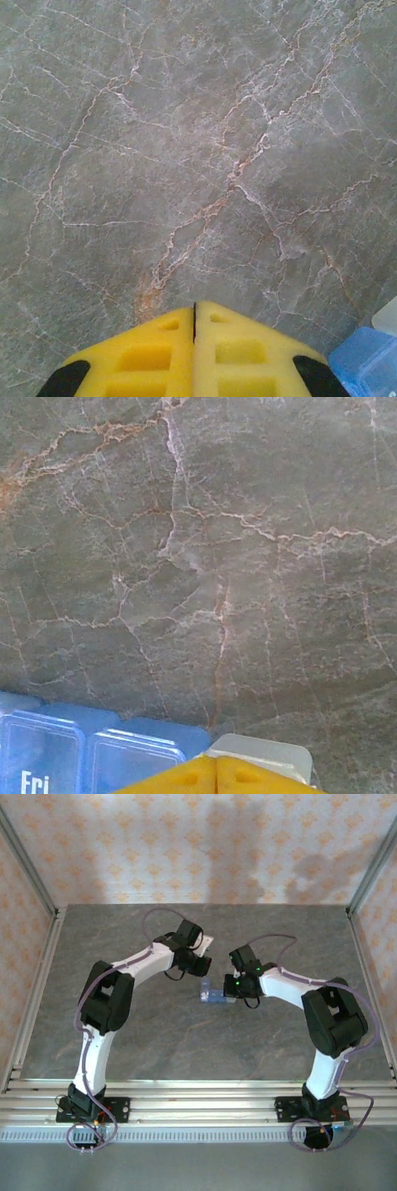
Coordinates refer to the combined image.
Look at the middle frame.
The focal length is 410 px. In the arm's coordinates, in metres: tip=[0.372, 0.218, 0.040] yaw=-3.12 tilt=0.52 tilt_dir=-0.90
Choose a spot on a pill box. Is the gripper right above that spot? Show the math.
Pill box: at (57, 767)
Going straight down, the gripper lands at: (239, 751)
Error right in the picture ≈ -0.048 m
Error up in the picture ≈ -0.005 m
Picture right, in the arm's axes = (cos(yaw), sin(yaw)) = (cos(-3.12), sin(-3.12)) = (-1.000, -0.022)
Picture up, in the arm's axes = (-sin(yaw), cos(yaw)) = (0.022, -1.000)
Move = error right · picture right + error up · picture up = -0.048 · (-1.000, -0.022) + (-0.005) · (0.022, -1.000) = (0.048, 0.006) m
Goal = tip + move = (0.372, 0.218) + (0.048, 0.006) = (0.420, 0.224) m
Distance to move = √(0.048² + 0.006²) = 0.048 m
Lined up (within 0.02 m)? 0.048 ≥ 0.02, so no
